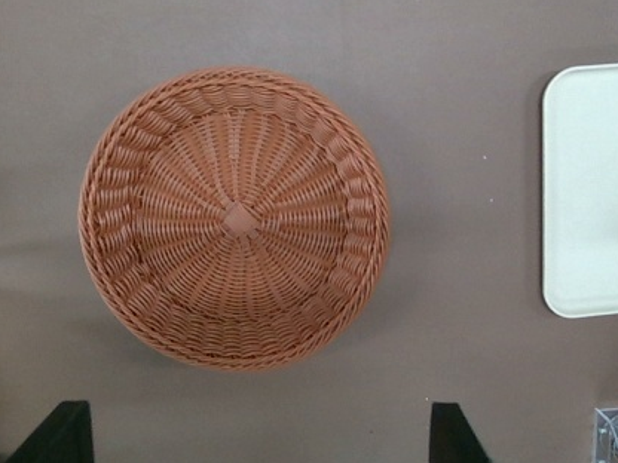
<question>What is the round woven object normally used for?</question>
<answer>It is normally used for holding or serving things such as bread or fruit.</answer>
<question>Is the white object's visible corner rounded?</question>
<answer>Yes, it's rounded.</answer>
<question>How far back from the lens is the point at (315, 117)? (in cm) Answer in JSON.</question>
<answer>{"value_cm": 54.5}</answer>
<question>How far away from the viewer does the cream tray located at (603, 190) sit? (in cm) Answer in JSON.</question>
<answer>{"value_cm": 60.5}</answer>
<question>Would you say the point at (444, 339) sits under 160 cm away from the camera? Answer in JSON.</question>
<answer>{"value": true}</answer>
<question>please estimate depth for the round reddish-brown basket located at (233, 217)
(in cm) Answer in JSON.</question>
<answer>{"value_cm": 58.6}</answer>
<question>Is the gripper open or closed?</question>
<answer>It's open.</answer>
